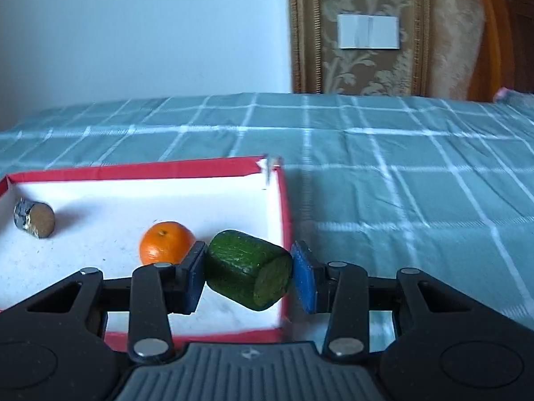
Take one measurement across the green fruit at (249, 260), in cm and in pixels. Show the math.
Actual size ≈ 2.6 cm
Edge pixels: (235, 301), (258, 238)
Apparent size = √((258 - 235)² + (301 - 238)²) = 67 px
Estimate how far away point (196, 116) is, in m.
0.527
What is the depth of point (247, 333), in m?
0.155
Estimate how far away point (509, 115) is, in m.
0.480
